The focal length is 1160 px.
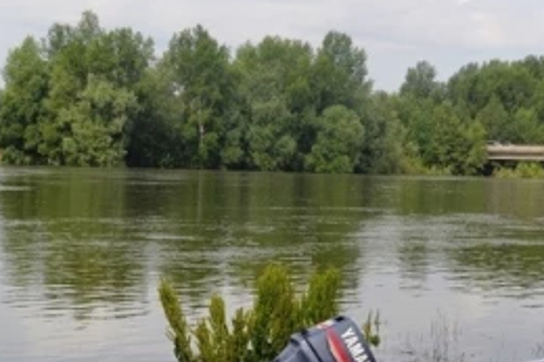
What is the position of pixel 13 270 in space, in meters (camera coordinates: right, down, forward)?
(-5.53, 1.95, 25.83)

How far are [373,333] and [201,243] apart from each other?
1563cm

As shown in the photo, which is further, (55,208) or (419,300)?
(55,208)

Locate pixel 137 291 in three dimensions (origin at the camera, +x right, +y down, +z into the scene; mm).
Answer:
(-2561, 2132, 22625)

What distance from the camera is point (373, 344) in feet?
54.9

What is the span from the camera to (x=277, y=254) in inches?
1204

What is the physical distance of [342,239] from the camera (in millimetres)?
36579

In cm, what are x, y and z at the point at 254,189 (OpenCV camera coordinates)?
(-108, 54, 7341)

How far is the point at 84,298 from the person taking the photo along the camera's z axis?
71.4 ft

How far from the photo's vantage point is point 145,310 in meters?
20.3

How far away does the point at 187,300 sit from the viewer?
21406 mm

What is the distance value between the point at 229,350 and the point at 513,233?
3000 cm

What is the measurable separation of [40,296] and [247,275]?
16.7 ft

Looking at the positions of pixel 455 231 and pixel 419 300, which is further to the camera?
pixel 455 231

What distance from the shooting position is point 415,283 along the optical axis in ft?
83.1

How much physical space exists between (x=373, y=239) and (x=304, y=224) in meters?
5.80

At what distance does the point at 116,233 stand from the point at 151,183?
40.2m

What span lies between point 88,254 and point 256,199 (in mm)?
31142

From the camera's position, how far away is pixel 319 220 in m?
45.6

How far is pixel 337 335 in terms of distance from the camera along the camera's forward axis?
29.7ft
